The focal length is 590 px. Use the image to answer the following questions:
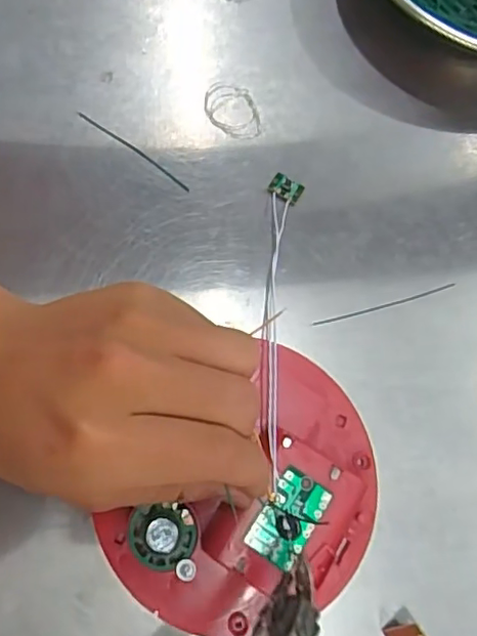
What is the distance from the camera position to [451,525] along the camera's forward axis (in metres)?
0.279

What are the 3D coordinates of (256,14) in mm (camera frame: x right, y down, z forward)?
(10, -175, 327)

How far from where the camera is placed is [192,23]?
1.048 ft

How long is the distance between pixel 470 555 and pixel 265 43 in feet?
0.900

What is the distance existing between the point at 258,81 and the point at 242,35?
0.104 feet

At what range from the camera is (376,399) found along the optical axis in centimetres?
28.6

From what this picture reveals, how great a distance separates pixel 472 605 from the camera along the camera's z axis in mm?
274

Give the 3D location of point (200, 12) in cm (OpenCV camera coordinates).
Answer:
(-2.2, -17.4, 32.1)

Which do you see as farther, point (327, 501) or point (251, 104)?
point (251, 104)

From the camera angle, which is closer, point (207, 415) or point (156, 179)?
point (207, 415)

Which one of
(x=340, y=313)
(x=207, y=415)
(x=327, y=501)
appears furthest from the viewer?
(x=340, y=313)

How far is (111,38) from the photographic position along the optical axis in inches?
12.33

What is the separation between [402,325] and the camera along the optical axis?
29.6 centimetres

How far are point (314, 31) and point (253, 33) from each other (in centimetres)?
3.7

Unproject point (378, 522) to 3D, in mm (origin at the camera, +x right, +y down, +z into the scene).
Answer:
(60, 88, 274)

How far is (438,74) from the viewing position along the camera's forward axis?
367 mm

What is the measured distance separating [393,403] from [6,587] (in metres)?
0.429

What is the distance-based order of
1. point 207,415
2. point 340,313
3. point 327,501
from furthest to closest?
point 340,313
point 327,501
point 207,415

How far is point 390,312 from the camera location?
297 millimetres

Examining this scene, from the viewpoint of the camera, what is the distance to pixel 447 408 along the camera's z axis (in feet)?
0.950

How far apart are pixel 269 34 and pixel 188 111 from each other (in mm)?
68

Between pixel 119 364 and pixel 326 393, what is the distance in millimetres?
115
